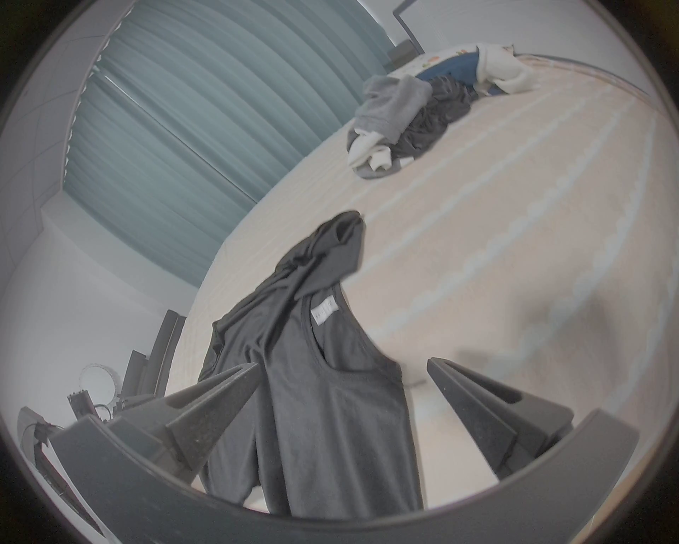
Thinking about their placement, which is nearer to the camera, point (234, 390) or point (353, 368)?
point (234, 390)

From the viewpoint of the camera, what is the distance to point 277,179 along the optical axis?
1426 millimetres

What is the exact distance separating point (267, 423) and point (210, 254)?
222.4 cm

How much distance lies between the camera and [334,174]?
1.544 feet

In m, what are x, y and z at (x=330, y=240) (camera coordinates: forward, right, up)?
(0.243, -0.011, 0.042)

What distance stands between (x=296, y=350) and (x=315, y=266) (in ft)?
0.372

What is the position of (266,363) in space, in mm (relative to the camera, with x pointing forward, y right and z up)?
(225, -98, -125)

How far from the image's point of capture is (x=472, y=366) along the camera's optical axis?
9.9 centimetres

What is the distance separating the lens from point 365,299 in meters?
0.189

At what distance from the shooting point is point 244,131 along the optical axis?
3.605ft

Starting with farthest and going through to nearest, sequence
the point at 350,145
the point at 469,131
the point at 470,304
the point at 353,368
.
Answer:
the point at 350,145, the point at 469,131, the point at 353,368, the point at 470,304

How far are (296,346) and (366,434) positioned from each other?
0.123 metres

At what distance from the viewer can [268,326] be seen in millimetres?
250

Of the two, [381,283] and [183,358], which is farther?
[183,358]

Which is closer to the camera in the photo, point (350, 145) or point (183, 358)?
point (350, 145)

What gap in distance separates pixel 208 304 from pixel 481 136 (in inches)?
37.32

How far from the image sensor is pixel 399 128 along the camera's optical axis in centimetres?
22.4

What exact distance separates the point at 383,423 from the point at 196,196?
2.026m

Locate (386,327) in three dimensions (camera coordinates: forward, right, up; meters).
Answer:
(0.158, 0.042, -0.049)

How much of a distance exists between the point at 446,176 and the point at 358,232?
0.469 ft

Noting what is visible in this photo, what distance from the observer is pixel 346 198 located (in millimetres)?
339

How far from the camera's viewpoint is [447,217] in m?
0.175

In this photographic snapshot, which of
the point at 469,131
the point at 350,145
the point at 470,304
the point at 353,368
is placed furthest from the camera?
the point at 350,145
